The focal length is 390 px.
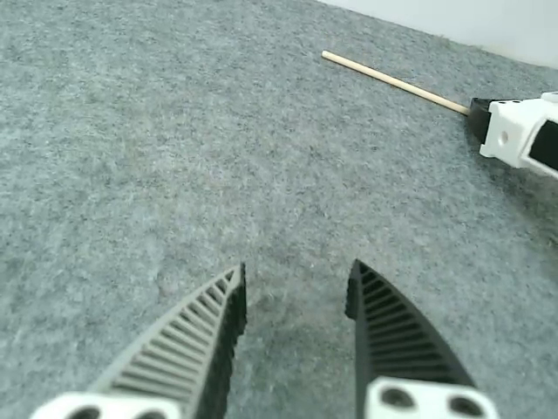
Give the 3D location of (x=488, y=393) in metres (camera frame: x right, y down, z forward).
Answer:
(0.109, 0.095, 0.204)

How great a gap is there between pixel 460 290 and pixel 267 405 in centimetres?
13.6

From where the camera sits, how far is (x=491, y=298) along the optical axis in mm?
239

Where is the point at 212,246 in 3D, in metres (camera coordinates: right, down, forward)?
(-0.035, 0.020, 0.211)

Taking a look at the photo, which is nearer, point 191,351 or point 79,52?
point 191,351

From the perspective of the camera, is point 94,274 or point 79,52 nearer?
point 94,274

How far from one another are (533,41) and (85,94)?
0.446 m

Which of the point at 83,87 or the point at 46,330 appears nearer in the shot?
the point at 46,330

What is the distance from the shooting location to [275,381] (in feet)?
0.594

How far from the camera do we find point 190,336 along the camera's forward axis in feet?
0.320

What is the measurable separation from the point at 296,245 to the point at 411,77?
228 mm

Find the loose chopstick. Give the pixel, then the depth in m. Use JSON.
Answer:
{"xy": [393, 82], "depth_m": 0.348}

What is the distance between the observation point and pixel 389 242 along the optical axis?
0.244 metres

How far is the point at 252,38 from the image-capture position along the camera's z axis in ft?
1.098

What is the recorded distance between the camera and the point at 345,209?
0.251 meters

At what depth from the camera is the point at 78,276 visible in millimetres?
186

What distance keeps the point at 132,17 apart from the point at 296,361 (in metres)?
0.282

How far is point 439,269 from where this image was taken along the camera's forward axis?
24.2 centimetres
